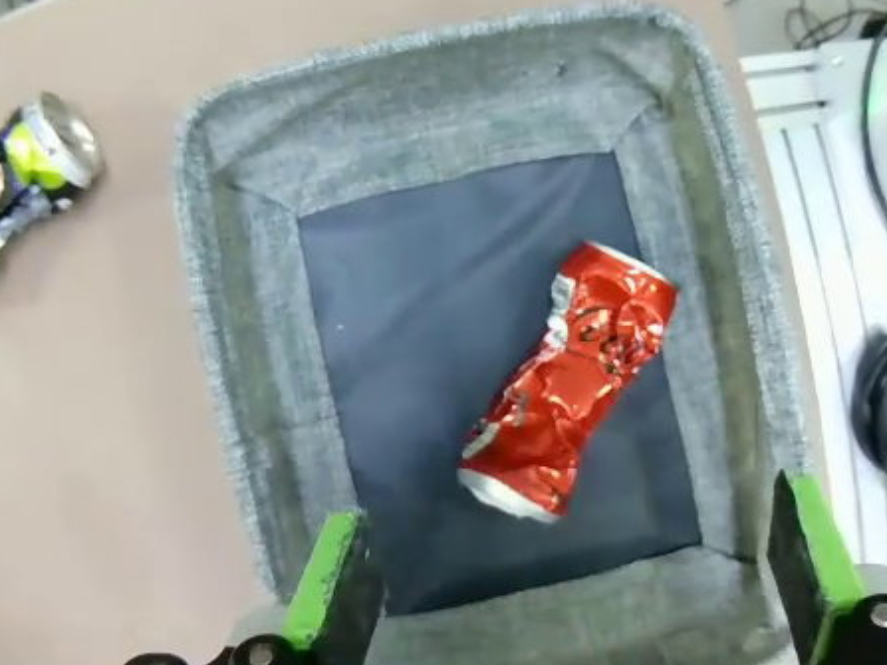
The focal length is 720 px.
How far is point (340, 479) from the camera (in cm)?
33.2
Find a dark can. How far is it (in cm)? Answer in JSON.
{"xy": [32, 169], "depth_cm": 30.4}
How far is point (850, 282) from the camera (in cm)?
48.3
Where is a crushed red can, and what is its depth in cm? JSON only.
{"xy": [610, 300], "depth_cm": 29.9}
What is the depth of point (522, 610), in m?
0.33
